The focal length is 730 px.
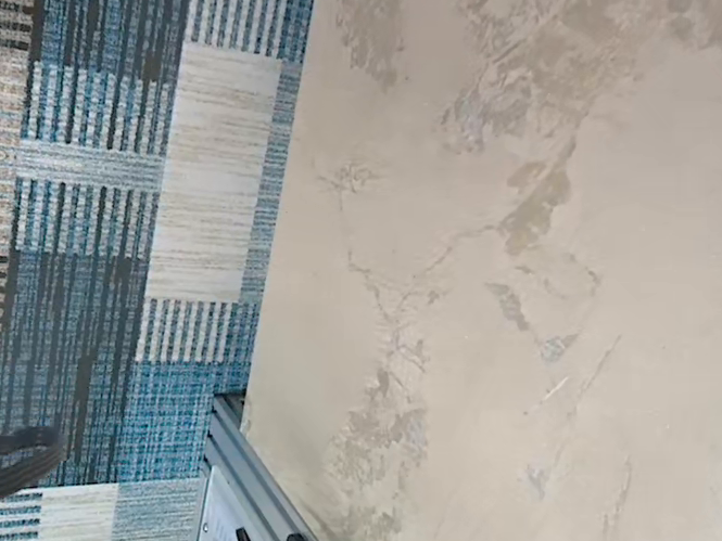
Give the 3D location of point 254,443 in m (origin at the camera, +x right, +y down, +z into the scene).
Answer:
(-0.114, 0.165, 0.744)

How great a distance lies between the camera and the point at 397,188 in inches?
22.07

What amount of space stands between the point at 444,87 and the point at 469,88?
1.02 inches

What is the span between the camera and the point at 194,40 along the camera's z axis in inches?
27.55

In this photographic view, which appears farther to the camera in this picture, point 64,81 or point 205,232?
point 205,232

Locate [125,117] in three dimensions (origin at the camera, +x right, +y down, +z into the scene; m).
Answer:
(-0.233, -0.141, 0.686)

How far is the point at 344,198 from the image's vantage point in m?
0.62

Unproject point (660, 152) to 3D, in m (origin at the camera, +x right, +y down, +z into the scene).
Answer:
(0.142, -0.055, 0.385)

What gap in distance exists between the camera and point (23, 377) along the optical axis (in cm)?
70.9

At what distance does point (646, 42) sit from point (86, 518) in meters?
0.71

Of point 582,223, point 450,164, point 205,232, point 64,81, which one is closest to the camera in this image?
point 582,223

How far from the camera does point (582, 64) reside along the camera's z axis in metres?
0.42

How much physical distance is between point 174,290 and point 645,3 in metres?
0.53

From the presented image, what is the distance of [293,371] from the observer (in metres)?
0.69

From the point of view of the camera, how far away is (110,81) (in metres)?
0.67

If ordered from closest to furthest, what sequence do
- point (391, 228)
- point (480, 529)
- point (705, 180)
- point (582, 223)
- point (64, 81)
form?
point (705, 180) → point (582, 223) → point (480, 529) → point (391, 228) → point (64, 81)

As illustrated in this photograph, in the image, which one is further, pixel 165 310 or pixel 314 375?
pixel 165 310

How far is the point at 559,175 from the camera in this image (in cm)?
43.5

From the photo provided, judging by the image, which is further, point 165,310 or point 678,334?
point 165,310

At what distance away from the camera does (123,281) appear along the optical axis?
735 millimetres

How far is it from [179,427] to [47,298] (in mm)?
217

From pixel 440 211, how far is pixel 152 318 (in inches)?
14.93

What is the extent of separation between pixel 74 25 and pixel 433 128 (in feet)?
1.15
